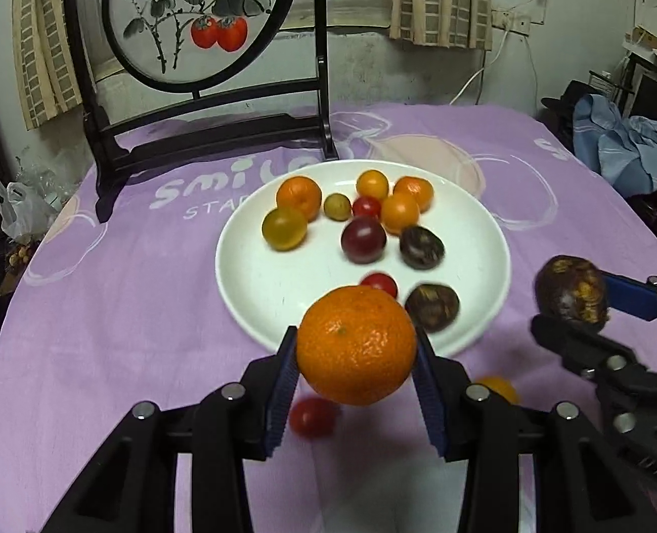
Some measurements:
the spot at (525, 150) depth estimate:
39.5 cm.
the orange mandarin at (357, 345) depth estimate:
9.7 cm.
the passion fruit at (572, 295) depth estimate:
10.7 cm.
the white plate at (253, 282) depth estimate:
26.3 cm.
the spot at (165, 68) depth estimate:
31.4 cm.
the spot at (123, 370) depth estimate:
21.3 cm.
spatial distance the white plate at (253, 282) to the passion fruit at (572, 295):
23.2 cm.
